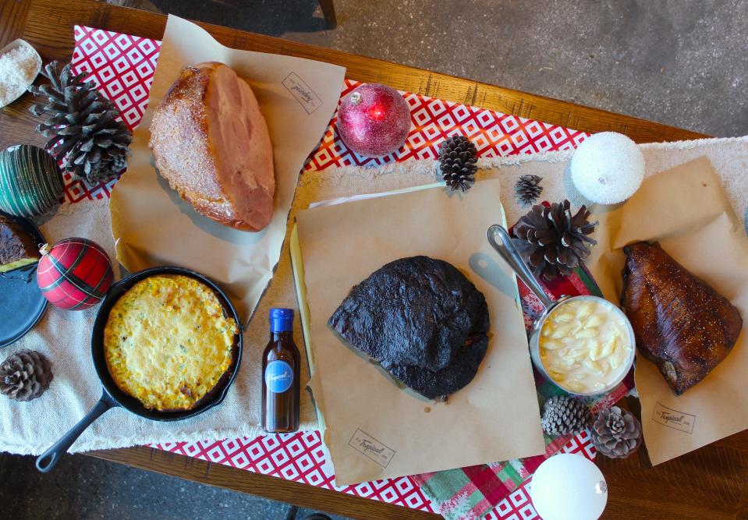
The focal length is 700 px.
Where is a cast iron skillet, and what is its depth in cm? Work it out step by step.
Pixel: (129, 401)
Opposite edges: (38, 469), (222, 290)
Size in pixels = sqrt((222 - 38)^2 + (469 - 290)^2) = 257 px
Real size ≈ 37.8 cm
Depth = focal length * real size / size in pixels = 700 * 37.8 / 257 = 103.0 cm
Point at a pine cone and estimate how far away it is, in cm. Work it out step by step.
Pixel: (81, 125)
Opposite edges: (45, 66), (112, 175)
Size in pixels = sqrt((112 - 45)^2 + (175 - 66)^2) = 128 px
Real size ≈ 18.7 cm
Depth = focal length * real size / size in pixels = 700 * 18.7 / 128 = 102.3 cm
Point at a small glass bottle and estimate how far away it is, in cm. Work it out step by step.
Pixel: (281, 376)
Opposite edges: (279, 433), (281, 309)
Size in pixels = sqrt((281 - 279)^2 + (433 - 309)^2) = 124 px
Real size ≈ 18.5 cm
Depth = focal length * real size / size in pixels = 700 * 18.5 / 124 = 104.4 cm
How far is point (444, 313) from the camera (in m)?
1.059
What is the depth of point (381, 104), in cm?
101.9
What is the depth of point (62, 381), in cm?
108.6
